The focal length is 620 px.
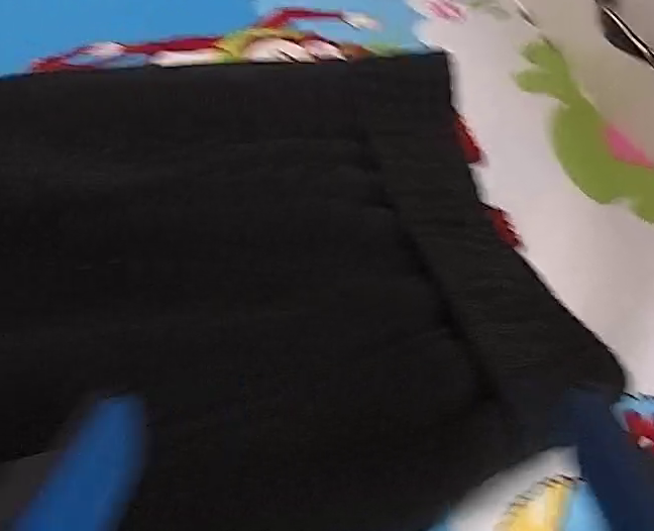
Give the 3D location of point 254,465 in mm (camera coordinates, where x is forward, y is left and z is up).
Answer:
(164, 20, -55)

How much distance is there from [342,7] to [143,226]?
239 mm

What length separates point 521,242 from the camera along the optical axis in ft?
0.827

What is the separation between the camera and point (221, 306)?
0.200 meters

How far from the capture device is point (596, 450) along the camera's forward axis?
0.306 feet

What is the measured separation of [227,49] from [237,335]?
0.686ft

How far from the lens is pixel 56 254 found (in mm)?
209

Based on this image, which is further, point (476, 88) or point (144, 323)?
point (476, 88)

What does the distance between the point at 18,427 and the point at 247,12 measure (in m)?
0.294

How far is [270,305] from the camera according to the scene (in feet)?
0.655

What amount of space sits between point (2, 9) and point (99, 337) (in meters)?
0.315

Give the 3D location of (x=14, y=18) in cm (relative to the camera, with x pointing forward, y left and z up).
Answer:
(36.6, 21.6, 16.5)

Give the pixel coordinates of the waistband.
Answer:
(475, 249)

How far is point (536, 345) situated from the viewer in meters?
0.176

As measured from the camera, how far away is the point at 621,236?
253mm

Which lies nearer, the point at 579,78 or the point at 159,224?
the point at 159,224

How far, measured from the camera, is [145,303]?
0.200 meters

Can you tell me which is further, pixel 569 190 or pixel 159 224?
pixel 569 190
